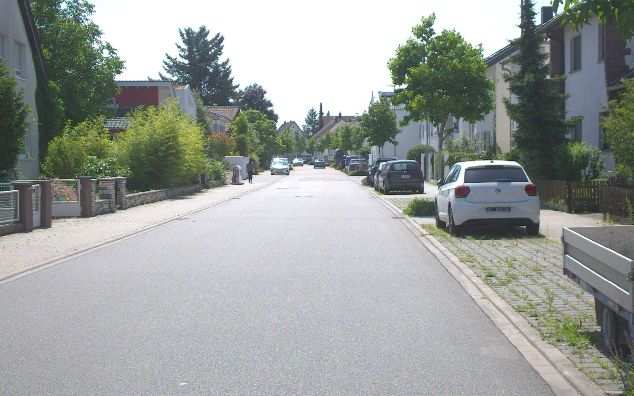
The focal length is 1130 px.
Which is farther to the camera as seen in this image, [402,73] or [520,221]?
[402,73]

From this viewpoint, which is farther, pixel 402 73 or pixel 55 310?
pixel 402 73

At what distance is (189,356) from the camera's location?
8.82 m

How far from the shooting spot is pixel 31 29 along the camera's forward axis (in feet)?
132

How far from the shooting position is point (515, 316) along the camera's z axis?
1101cm

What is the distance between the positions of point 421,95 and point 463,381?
22.9 meters

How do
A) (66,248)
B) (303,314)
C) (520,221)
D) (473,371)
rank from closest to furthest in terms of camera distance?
(473,371)
(303,314)
(66,248)
(520,221)

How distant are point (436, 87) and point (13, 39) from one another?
15.6 meters

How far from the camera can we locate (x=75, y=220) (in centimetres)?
2750

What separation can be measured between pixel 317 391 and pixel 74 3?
47.7m

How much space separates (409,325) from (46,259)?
8450mm

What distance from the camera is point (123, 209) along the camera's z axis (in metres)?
32.7

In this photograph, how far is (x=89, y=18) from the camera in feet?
169

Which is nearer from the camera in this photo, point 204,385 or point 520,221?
point 204,385

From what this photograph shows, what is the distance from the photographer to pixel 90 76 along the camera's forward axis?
51.4 m

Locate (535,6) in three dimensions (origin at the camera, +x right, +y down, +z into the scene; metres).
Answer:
(6.64, -5.61, 34.08)

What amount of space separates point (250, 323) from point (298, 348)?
1420mm

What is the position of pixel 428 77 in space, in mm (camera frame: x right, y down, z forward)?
(3087, -3147, 30665)

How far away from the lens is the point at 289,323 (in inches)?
416

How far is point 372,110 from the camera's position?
6907 centimetres

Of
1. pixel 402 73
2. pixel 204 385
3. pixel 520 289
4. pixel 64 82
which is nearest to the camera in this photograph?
pixel 204 385

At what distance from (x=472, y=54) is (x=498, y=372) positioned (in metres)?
22.4

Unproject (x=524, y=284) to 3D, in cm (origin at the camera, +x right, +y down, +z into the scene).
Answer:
(250, 108, 1352)
